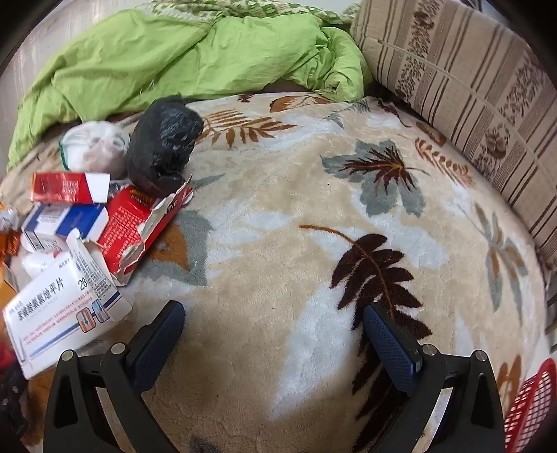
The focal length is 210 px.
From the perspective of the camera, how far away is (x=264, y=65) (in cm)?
35.0

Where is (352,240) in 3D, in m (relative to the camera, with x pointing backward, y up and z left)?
(-0.138, 0.000, -0.053)

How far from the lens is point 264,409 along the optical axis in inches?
2.87

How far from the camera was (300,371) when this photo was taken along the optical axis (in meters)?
0.086

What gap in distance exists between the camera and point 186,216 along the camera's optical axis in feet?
0.496

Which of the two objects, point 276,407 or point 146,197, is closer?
point 276,407

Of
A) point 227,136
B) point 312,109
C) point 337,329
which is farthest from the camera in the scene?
point 312,109

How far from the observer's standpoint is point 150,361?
0.065 metres

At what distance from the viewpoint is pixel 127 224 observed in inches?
5.19

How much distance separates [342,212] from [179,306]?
0.418ft

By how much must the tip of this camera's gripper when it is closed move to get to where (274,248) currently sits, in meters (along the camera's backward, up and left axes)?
(-0.004, 0.031, 0.001)

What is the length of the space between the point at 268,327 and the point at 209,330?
1.18 inches

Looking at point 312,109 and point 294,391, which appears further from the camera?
point 312,109

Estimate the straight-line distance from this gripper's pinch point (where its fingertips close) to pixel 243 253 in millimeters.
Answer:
35

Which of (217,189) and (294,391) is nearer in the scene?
(294,391)

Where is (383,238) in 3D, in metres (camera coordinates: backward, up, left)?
(-0.139, 0.001, -0.078)

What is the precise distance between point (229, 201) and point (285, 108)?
0.258 metres

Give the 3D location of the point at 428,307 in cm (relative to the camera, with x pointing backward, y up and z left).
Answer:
(-10.2, -4.2, -9.5)

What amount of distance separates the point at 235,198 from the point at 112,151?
0.410ft

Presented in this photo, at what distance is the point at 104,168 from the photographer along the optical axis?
13.6cm

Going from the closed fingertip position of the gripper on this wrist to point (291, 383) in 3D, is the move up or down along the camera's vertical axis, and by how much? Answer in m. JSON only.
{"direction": "down", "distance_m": 0.029}

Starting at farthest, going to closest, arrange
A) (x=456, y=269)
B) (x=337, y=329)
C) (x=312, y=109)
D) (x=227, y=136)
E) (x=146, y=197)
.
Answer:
(x=312, y=109)
(x=227, y=136)
(x=146, y=197)
(x=456, y=269)
(x=337, y=329)

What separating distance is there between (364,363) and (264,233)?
0.099m

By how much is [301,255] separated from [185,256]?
0.074m

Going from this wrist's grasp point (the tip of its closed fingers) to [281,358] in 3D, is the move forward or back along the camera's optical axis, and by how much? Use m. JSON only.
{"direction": "back", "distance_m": 0.039}

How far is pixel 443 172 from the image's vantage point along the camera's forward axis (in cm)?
22.2

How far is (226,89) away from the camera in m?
0.361
